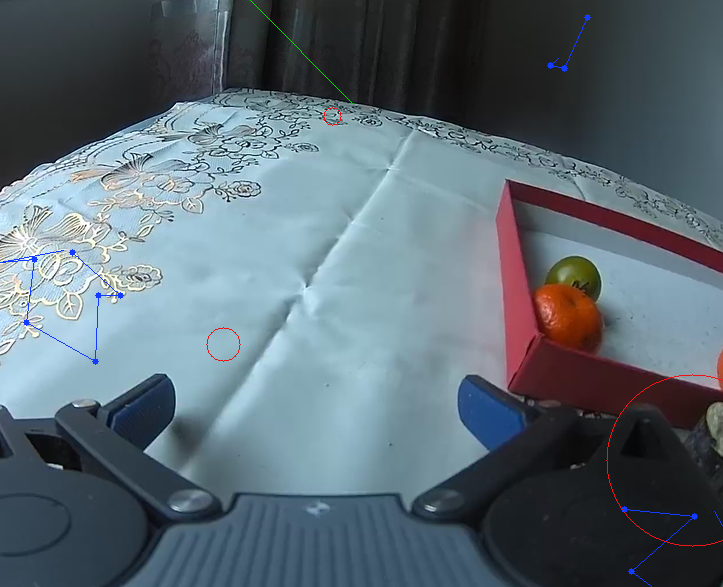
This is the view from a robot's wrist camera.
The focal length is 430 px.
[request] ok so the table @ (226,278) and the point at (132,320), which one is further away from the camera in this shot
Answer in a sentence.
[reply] Depth comparison of the table @ (226,278) and the point at (132,320): the farther is the table @ (226,278).
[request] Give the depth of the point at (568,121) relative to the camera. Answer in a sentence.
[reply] The point at (568,121) sits 1.010 m from the camera.
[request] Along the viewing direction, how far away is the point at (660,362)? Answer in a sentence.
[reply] From the lens, the point at (660,362) is about 0.211 m away.
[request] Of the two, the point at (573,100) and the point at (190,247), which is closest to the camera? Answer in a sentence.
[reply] Looking at the point at (573,100) and the point at (190,247), the camera sits closer to the point at (190,247).
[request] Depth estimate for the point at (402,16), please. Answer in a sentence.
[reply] The camera sees the point at (402,16) at a depth of 0.766 m.
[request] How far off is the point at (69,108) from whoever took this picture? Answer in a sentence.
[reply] From where the picture was taken, the point at (69,108) is about 0.540 m away.
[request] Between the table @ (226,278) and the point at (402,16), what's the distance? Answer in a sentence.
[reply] Taking depth into account, the table @ (226,278) and the point at (402,16) are 0.810 m apart.
